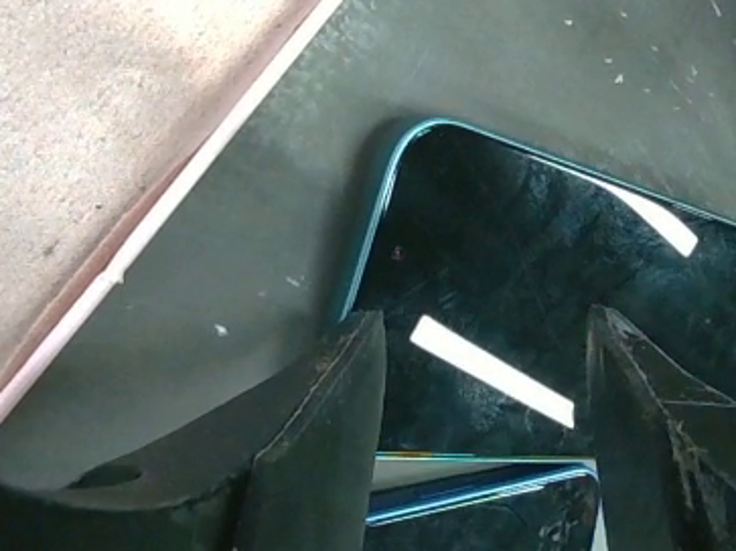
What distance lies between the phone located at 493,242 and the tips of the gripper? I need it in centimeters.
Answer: Approximately 2.5 centimetres.
